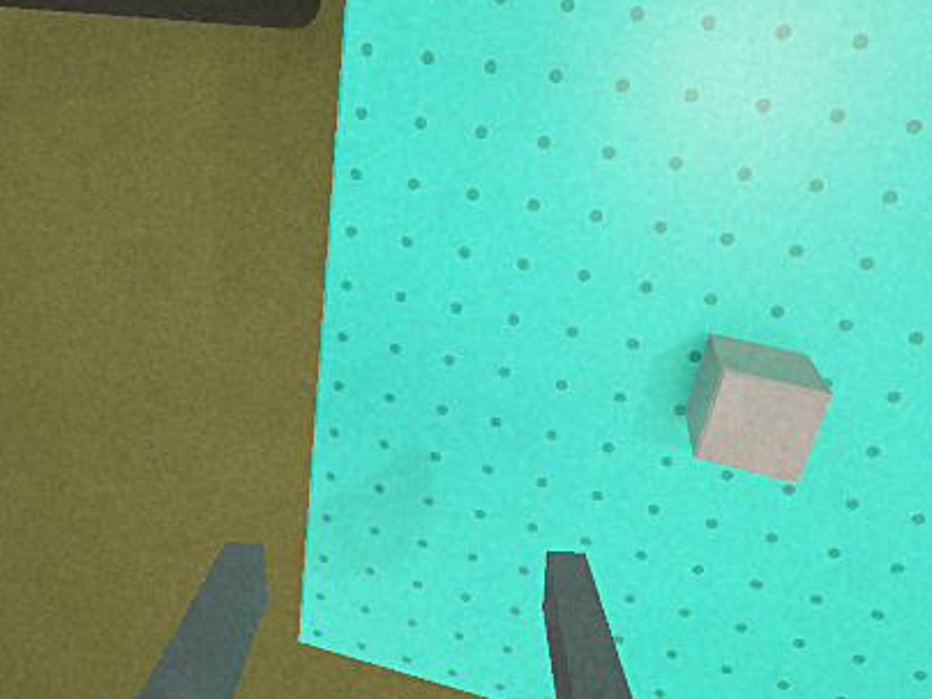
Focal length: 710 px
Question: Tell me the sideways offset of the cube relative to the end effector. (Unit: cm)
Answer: 9.5 to the right

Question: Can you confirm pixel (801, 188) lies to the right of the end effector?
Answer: Yes

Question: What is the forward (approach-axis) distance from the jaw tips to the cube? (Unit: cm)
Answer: 4.9

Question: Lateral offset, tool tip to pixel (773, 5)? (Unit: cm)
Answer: 9.7 to the right

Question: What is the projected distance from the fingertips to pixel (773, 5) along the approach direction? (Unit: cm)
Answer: 7.8

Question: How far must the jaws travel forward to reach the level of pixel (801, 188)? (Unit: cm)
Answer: 7.5

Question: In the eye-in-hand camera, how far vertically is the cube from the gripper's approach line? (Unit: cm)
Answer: 1.8 up

